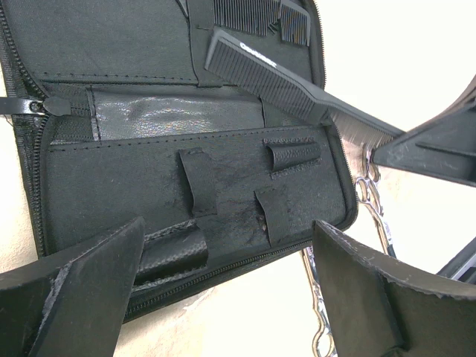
Q: How much further along its pointing direction must the tool tip go to reach the level of the strap near (195, 161)? Answer in cm.
A: 4.3 centimeters
Q: you're the gripper. is the plain scissors near (367, 182) less than 8.8 centimeters from your fingertips? Yes or no?
A: no
Q: Hey, is the hand aimed at the strap near (195, 161) to within about 0.8 centimeters? Yes or no?
A: no
Q: What's the along-axis gap between the gripper tips and the black comb near (235, 62)? Answer in cm.
A: 11.3 centimeters
Q: how much left or right till im lined up with the black comb near (235, 62)
Answer in cm.
A: right 0.4 centimeters
